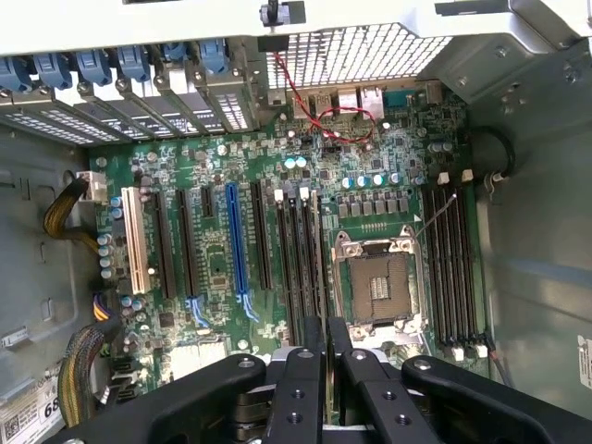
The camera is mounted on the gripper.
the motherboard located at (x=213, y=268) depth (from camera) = 31.0 cm
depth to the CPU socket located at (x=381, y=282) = 31.4 cm
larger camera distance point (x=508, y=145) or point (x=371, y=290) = point (x=371, y=290)
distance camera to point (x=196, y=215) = 30.9 cm
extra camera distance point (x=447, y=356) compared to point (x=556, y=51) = 13.2 cm
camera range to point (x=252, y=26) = 15.7 cm
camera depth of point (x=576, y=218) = 20.6 cm
